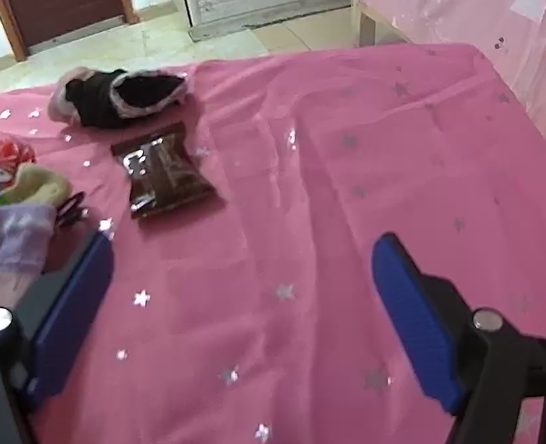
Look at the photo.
please estimate depth for the spot at pixel column 241, row 333
In inches, please. 6.5 inches.
What depth would a depth sensor at the camera report for the spot at pixel column 394, row 212? In inches, please. 7.7 inches.
the spot at pixel column 255, row 316 or the spot at pixel column 286, row 120 nearer to camera The spot at pixel column 255, row 316.
Estimate how far the spot at pixel column 169, row 119 lies from the spot at pixel column 286, row 120 in the physical scene. In inches, please. 3.2 inches.
Give me the range from the camera to the spot at pixel column 169, row 119. In inches, please. 10.4 inches.
what depth is the spot at pixel column 490, row 212 at
In inches, please. 7.4 inches.
Checking: how far is the spot at pixel column 305, row 107 from my camera right now? In inches, please. 10.1 inches.
